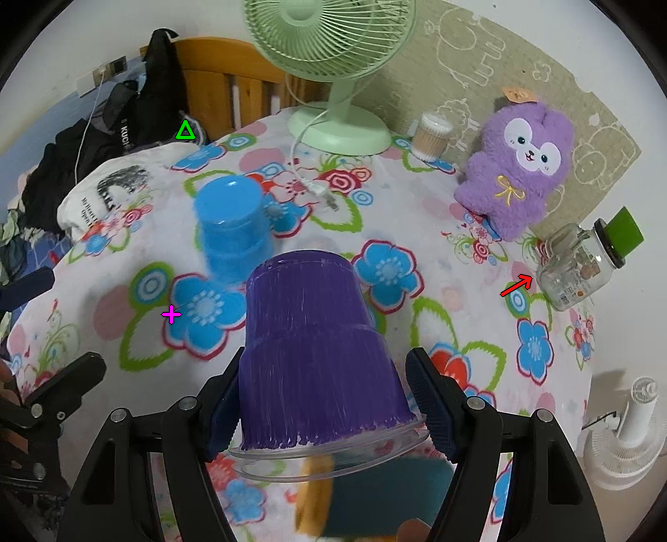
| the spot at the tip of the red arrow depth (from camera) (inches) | 11.5 |
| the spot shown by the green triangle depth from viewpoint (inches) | 26.0 |
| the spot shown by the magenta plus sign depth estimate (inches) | 7.8 |
